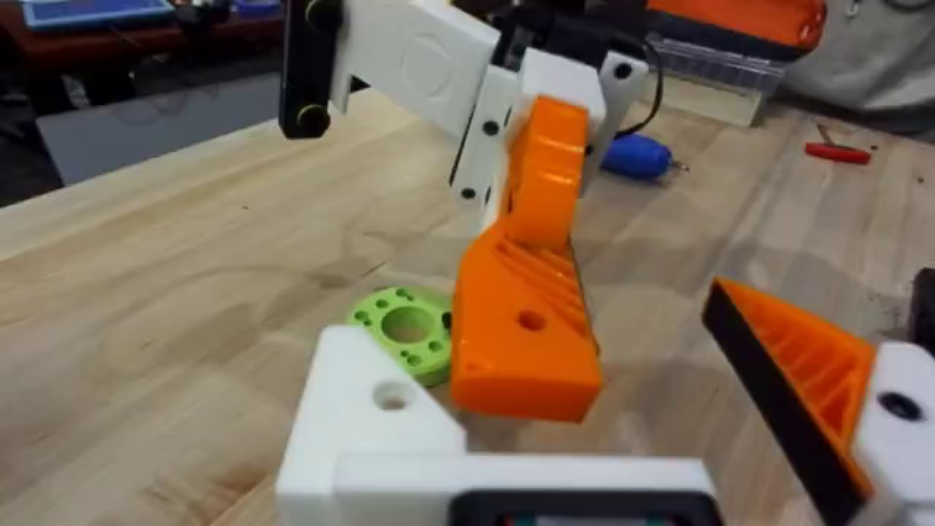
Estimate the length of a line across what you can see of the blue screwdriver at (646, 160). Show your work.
Physical span ≈ 4.6 cm
Endpoints: (640, 179), (653, 139)
Span in pixels = sqrt((653 - 640)^2 + (179 - 139)^2) = 42 px
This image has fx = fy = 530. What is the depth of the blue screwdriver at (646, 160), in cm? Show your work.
Depth = focal length * physical span / span in pixels = 530 * 4.6 / 42 = 58.0 cm
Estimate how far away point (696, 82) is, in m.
0.782
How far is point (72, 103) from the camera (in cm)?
130.0
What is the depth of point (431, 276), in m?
0.455
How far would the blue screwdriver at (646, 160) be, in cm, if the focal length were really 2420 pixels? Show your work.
Depth = focal length * physical span / span in pixels = 2420 * 4.6 / 42 = 265.0 cm
